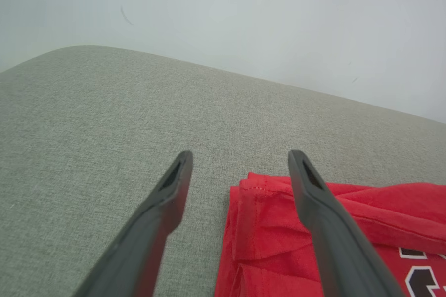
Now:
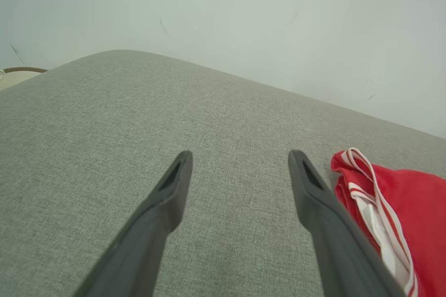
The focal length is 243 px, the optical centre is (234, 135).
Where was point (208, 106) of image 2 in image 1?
[178, 108]
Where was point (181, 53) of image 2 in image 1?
[148, 44]
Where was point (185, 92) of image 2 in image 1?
[149, 93]
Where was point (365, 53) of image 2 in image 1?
[346, 33]
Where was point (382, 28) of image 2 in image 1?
[363, 6]
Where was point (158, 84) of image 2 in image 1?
[118, 85]
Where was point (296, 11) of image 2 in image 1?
out of view
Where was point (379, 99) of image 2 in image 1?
[362, 81]
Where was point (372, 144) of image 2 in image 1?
[362, 136]
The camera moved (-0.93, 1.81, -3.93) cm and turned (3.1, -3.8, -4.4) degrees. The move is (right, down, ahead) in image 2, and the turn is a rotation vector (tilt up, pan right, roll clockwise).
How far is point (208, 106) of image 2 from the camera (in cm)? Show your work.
Match in image 1: (178, 108)
Lens distortion: small
Without the rotation = (178, 108) rotated by (-3.1, 3.8, 4.4) degrees = (197, 118)
Disparity in y = 118 - 106 = 12 px
Pixels from centre = 118 - 135 = -17 px
Depth = (focal length * move down - pixels from centre * move ahead) / disparity = (243 * 1.81 - (-17) * (-3.93)) / 12 = (439.83 - 66.81) / 12 = 373.02 / 12 = 31.1 cm
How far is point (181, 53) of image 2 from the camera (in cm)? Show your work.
Match in image 1: (148, 44)
Lens distortion: small
Without the rotation = (148, 44) rotated by (-3.1, 3.8, 4.4) degrees = (174, 55)
Disparity in x = 174 - 181 = -7 px, too small to triangulate
Depth ≈ 60.5 cm
